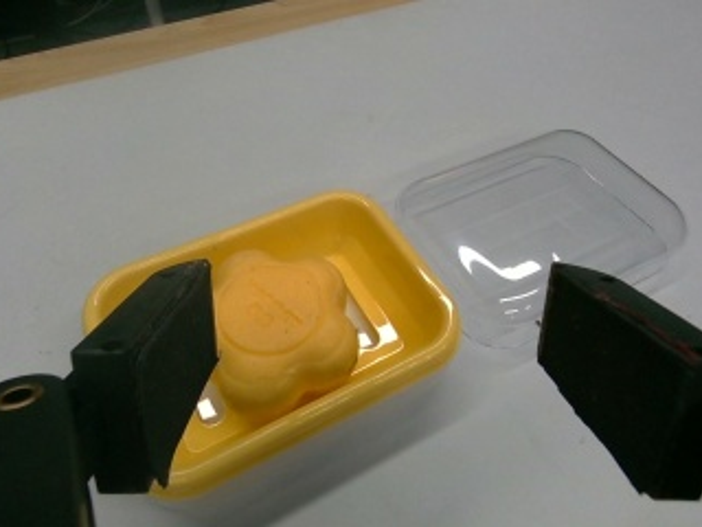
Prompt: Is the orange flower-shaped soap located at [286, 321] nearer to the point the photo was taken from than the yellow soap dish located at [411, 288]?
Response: Yes

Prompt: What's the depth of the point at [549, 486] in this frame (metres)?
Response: About 0.182 m from the camera.

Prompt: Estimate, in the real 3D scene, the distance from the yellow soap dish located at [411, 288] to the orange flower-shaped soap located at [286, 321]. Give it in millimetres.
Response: Straight line: 59 mm.

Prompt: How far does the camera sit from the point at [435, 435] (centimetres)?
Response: 19.0 cm, roughly.

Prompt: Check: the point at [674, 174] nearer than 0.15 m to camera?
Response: No

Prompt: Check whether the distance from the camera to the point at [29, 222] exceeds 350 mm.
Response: No

